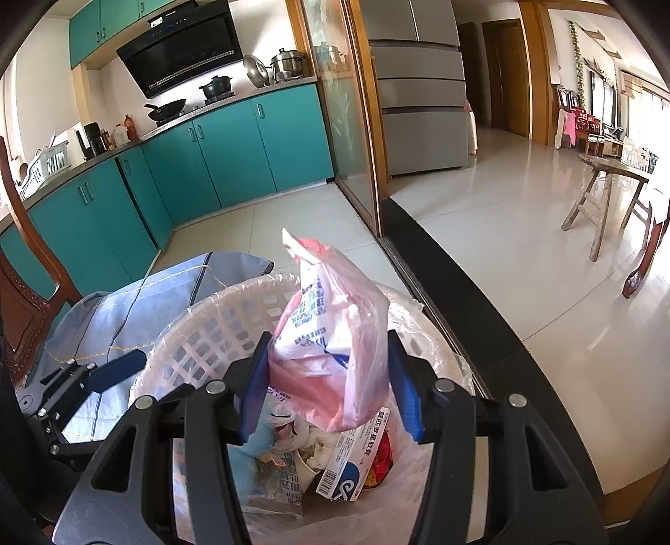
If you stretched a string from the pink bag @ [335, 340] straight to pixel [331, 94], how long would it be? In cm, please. approximately 150.3 cm
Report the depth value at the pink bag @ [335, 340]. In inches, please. approximately 3.5 in
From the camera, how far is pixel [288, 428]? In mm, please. approximately 252 mm
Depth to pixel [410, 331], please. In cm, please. approximately 19.9 cm
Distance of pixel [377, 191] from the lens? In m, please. approximately 1.004 m
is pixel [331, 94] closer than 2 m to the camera yes
